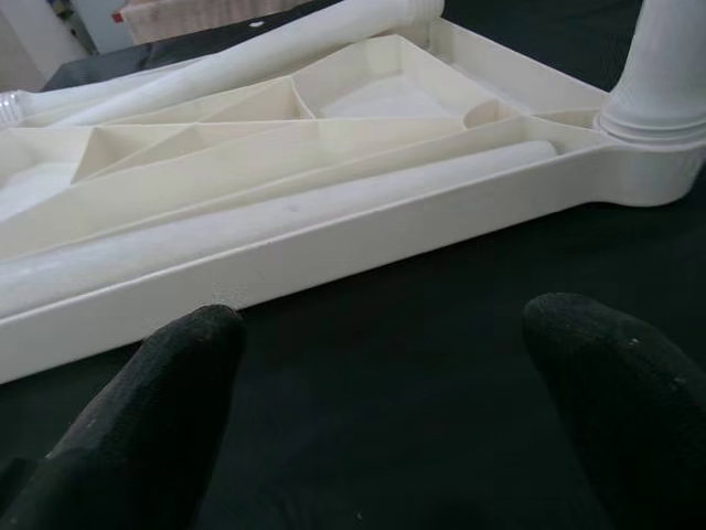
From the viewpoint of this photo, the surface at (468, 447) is 15 cm away.
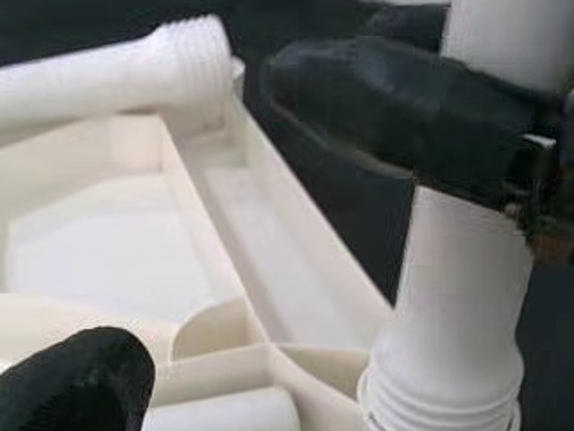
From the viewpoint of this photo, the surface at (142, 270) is 36 cm away.
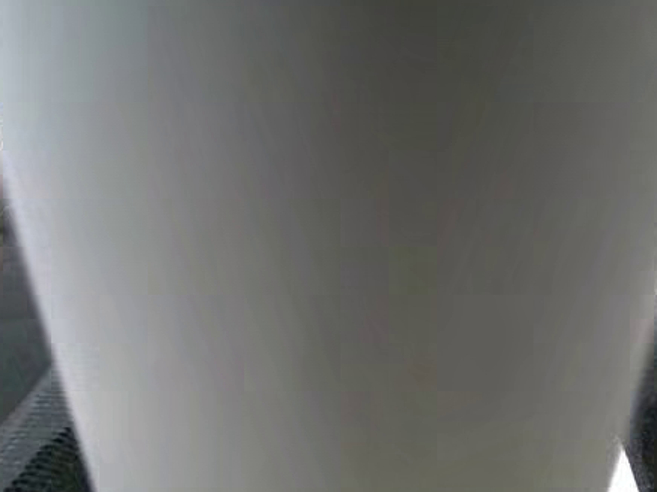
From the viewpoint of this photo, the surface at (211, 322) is 5 cm away.
